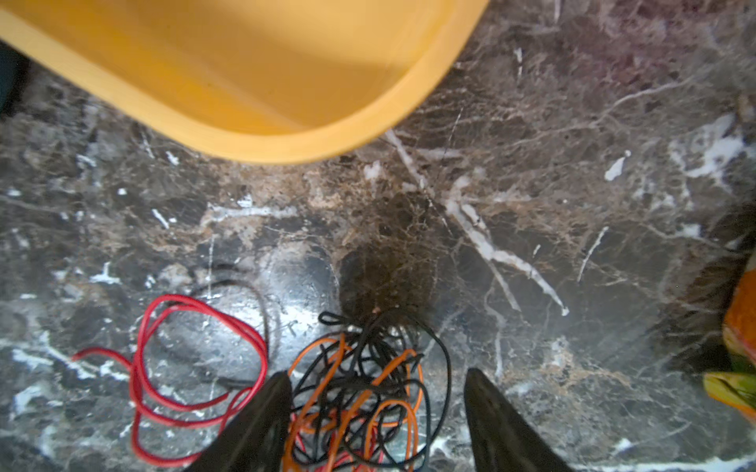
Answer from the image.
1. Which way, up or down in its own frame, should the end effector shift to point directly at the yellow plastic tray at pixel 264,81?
up
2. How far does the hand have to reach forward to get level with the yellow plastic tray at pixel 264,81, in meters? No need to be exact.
0.07 m
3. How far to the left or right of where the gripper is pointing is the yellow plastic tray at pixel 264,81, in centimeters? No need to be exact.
left 5 cm
